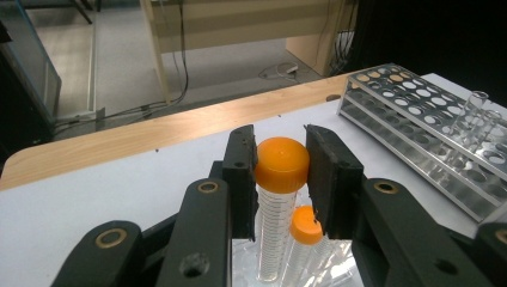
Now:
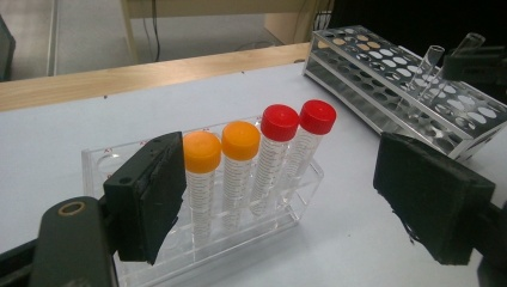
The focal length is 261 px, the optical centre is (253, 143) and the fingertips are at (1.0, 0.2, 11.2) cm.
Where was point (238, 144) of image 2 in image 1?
[304, 229]
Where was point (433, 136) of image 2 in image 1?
[484, 183]
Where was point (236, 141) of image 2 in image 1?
[302, 227]
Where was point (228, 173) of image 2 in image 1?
[294, 256]
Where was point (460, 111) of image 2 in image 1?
out of view
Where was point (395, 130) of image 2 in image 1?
[439, 173]
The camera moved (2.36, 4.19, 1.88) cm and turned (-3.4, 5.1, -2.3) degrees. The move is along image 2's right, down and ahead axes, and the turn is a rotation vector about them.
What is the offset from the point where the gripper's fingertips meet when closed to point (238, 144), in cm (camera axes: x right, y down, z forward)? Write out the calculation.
Match in image 1: (304, 229)
Lens distortion: small
With the camera's turn undone = (304, 229) rotated by (3.4, -5.1, 2.3) degrees = (276, 213)
Shift in y = 213 − 144 = 69 px
Pixels from centre = 213 − 143 = 70 px
Depth = (focal length × move down − pixels from centre × move ahead) ÷ shift = (261 × 4.19 − 70 × 1.88) ÷ 69 = (1093.59 − 131.6) ÷ 69 = 961.99 ÷ 69 = 13.9 cm
Right of the camera = (x − centre x) × depth ÷ focal length = (238 − 253) × 13.9 ÷ 261 = -0.8 cm
Down from the camera = (y − centre y) × depth ÷ focal length = (144 − 143) × 13.9 ÷ 261 = 0.1 cm
Offset = (right, down, depth) − fingertips = (-0.8, 0.1, 13.9) − (1.0, 0.2, 11.2) = (-1.8, -0.1, 2.7) cm
Between the fingers? no
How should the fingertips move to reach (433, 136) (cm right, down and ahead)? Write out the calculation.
Match in image 1: (484, 183)
Lens distortion: small
With the camera's turn undone = (484, 183) rotated by (3.4, -5.1, 2.3) degrees = (443, 173)
Shift in y = 173 − 136 = 37 px
Pixels from centre = 173 − 143 = 30 px
Depth = (focal length × move down − pixels from centre × move ahead) ÷ shift = (261 × 4.19 − 30 × 1.88) ÷ 37 = (1093.59 − 56.4) ÷ 37 = 1037.19 ÷ 37 = 28.0 cm
Right of the camera ≈ 19.5 cm
Down from the camera ≈ -0.7 cm
Offset = (right, down, depth) − fingertips = (19.5, -0.7, 28.0) − (1.0, 0.2, 11.2) = (18.5, -0.9, 16.8) cm
Between the fingers? no
